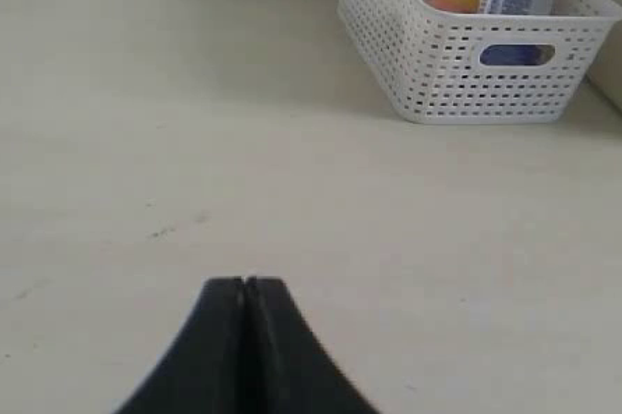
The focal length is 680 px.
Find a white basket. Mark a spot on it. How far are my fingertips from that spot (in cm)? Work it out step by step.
Where the fingertips would meet: pixel (252, 327), depth ≈ 12.0 cm
White basket: pixel (420, 49), depth ≈ 46.0 cm
Ahead = object depth - fingertip depth = 46.0 - 12.0 = 34.0 cm
Right of the fingertips ≈ 11.7 cm
Down from the fingertips ≈ -9.6 cm
Straight-line distance = √(ahead² + right² + down²) = √(34.0² + 11.7² + (-9.6)²) = 37.2 cm
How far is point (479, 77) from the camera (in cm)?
47.1
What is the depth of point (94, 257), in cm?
35.6
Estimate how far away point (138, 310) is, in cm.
33.0
